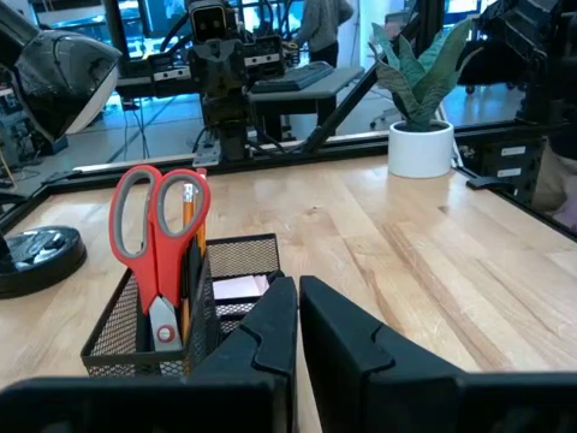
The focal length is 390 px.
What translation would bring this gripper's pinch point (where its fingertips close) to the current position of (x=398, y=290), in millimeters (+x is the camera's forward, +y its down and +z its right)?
(268, 50, 102)

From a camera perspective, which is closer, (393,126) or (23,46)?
(23,46)

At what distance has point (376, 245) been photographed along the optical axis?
457 millimetres

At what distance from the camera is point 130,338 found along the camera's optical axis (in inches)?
9.05

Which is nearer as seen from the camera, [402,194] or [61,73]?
[61,73]

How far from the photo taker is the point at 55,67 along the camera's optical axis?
0.386 m

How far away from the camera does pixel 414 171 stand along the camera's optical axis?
637 millimetres

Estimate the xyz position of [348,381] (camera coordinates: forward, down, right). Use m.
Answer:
(0.068, 0.029, 0.010)

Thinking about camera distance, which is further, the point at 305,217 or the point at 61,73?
the point at 305,217

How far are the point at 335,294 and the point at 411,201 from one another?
19.37 inches

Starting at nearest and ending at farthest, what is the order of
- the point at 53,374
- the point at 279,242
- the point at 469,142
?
the point at 53,374
the point at 279,242
the point at 469,142

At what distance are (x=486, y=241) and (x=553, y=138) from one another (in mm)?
523

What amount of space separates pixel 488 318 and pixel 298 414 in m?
0.181

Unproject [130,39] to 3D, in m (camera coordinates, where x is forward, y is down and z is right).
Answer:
(1.222, -0.574, -0.512)

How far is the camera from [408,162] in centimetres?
63.6

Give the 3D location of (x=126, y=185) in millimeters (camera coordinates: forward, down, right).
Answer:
(258, -21, -111)

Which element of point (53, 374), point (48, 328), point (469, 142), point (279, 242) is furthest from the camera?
point (469, 142)

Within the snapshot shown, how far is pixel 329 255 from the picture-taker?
1.457 ft

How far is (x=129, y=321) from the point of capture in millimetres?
239

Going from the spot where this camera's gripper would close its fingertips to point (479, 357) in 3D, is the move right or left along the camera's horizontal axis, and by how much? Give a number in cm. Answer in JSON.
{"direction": "right", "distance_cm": 13.9}

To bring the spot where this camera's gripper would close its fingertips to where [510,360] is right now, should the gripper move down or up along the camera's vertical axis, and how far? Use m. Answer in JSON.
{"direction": "down", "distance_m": 0.084}

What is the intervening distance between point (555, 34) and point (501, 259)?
1.861 feet

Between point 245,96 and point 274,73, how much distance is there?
5.78 inches

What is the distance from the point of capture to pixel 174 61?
52.3 cm

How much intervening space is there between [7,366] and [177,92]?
1.275 ft

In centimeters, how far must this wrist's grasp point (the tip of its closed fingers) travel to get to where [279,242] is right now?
36.9

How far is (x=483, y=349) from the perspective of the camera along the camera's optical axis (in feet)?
0.995
